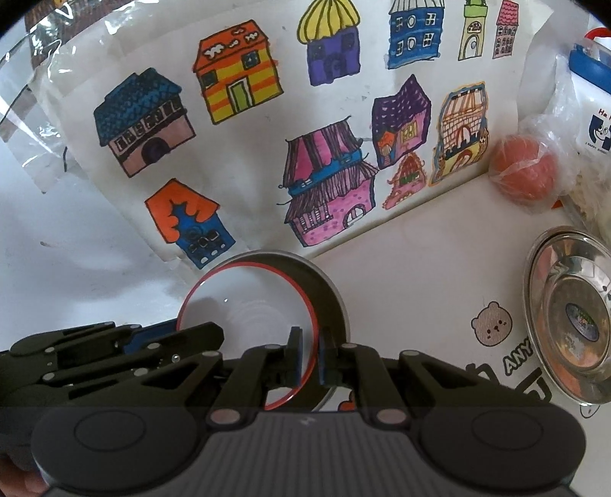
What's the z-distance of the point at column 440, row 94 from the camera?
A. 11.4 cm B. 17.1 cm C. 25.8 cm D. 38.9 cm
B.
Tell me: the point at column 152, row 145 or the point at column 502, row 223, which is nearer the camera?
A. the point at column 502, row 223 B. the point at column 152, row 145
B.
How far is the point at column 265, row 367 from where the picture was taken?
A. 16.5 cm B. 8.9 cm
B.
If you measured from the camera, how much farther would the point at column 502, row 267 be than the point at column 96, row 336?
A. 8.2 cm B. 4.1 cm
A.
How far does the camera sit from the point at column 180, row 112?
A. 7.8 cm B. 11.5 cm C. 5.3 cm
B.
I want to know how far the point at column 502, row 223 is from the point at column 265, row 367.
A. 14.7 cm B. 26.7 cm C. 8.1 cm
B.
